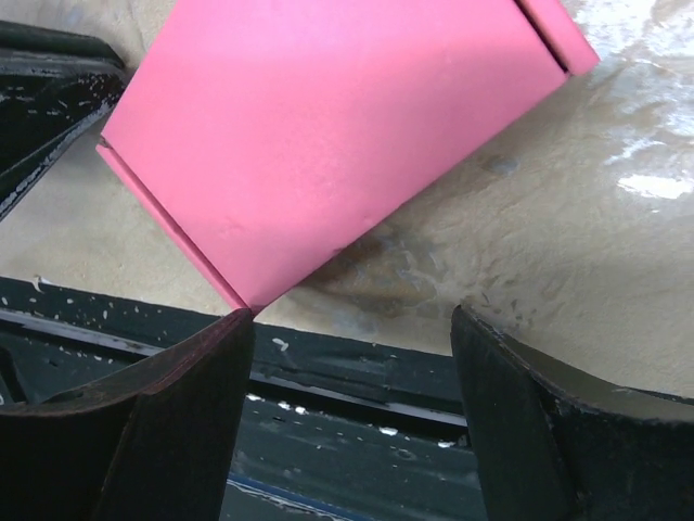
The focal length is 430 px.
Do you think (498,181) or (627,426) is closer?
(627,426)

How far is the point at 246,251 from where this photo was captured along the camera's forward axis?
5.52 inches

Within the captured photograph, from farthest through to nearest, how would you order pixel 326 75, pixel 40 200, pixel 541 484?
pixel 40 200
pixel 326 75
pixel 541 484

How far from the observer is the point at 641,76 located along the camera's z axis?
0.346 feet

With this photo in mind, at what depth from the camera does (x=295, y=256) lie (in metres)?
0.134

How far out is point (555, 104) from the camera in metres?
0.114

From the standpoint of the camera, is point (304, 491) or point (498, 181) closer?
point (498, 181)

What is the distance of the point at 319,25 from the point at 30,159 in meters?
0.113

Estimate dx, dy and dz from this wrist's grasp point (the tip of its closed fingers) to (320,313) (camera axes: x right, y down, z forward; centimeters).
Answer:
(-1.3, 0.1, 2.4)

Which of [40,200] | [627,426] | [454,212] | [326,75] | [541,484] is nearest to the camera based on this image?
[627,426]

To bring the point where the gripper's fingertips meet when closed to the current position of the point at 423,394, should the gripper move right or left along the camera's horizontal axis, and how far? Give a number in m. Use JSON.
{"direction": "right", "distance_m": 0.029}

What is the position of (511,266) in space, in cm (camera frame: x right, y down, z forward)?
(5.0, 0.0, 13.7)

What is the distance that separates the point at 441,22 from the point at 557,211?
0.064 metres

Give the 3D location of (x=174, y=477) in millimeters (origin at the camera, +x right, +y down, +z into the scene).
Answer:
(-36, 41, 84)

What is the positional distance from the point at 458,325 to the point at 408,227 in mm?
36

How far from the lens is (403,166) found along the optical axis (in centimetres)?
11.0

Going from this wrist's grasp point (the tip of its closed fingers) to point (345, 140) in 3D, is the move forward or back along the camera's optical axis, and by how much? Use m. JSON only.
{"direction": "back", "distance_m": 0.036}

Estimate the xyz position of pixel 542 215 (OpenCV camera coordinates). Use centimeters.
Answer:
(5.6, -1.5, 12.7)

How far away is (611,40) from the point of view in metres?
0.105

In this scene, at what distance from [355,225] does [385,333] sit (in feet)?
0.192

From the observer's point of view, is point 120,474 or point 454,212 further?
point 454,212

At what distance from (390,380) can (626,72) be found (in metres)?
0.130

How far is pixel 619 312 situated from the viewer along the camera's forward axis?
0.430ft

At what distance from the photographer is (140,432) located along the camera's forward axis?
70 mm

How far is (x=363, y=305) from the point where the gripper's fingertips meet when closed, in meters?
0.015

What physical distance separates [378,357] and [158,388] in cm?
10.5

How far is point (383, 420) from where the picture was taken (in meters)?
0.184
